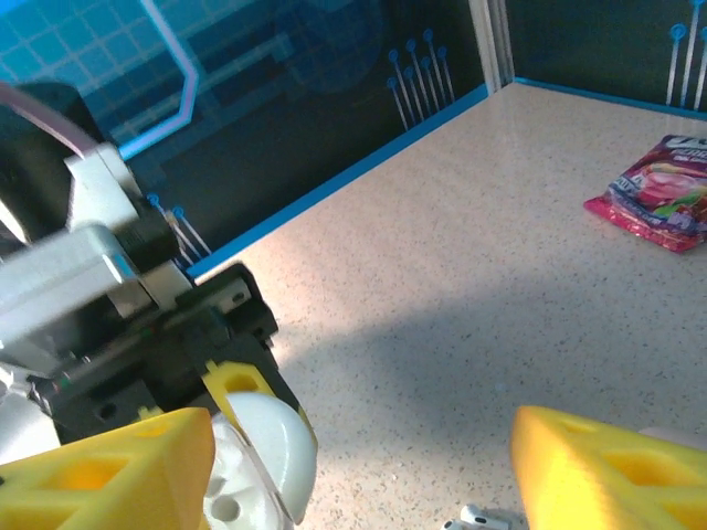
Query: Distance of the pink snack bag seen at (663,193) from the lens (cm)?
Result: Its depth is about 42.5 cm.
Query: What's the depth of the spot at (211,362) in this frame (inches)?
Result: Close to 6.6 in.
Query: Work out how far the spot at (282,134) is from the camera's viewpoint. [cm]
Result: 72.5 cm or so.
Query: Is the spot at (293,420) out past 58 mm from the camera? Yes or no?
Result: yes
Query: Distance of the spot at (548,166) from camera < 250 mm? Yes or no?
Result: no
